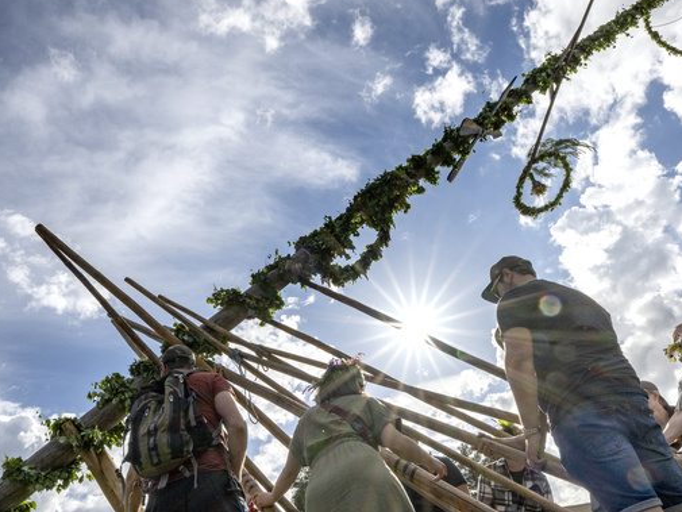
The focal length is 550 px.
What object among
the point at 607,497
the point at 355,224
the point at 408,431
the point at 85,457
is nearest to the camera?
the point at 607,497

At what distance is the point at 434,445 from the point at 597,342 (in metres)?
1.92

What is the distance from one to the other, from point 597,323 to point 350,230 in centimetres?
359

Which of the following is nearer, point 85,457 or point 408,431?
point 408,431

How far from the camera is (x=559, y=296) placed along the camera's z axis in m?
2.95

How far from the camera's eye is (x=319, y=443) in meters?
2.78

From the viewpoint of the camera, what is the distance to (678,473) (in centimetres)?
248

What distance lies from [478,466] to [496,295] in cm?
138

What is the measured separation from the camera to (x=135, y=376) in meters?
5.42

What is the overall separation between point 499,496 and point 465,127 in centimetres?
383

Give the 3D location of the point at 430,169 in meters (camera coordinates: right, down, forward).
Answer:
(1.01, -0.96, 6.21)

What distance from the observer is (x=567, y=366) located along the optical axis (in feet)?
8.87

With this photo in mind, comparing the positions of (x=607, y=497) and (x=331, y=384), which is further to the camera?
(x=331, y=384)

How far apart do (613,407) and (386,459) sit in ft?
4.27

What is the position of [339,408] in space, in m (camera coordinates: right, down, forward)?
(-0.01, 0.82, 2.89)

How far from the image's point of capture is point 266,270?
20.0 ft

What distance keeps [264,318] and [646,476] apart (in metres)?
4.25

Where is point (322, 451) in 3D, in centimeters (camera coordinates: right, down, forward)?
(-10, 100, 275)

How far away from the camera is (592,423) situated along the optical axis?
2533 mm

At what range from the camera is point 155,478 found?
2923mm

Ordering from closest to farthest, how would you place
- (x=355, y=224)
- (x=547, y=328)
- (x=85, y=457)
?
(x=547, y=328), (x=85, y=457), (x=355, y=224)

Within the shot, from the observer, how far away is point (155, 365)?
5.42m

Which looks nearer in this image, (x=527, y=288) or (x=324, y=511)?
(x=324, y=511)
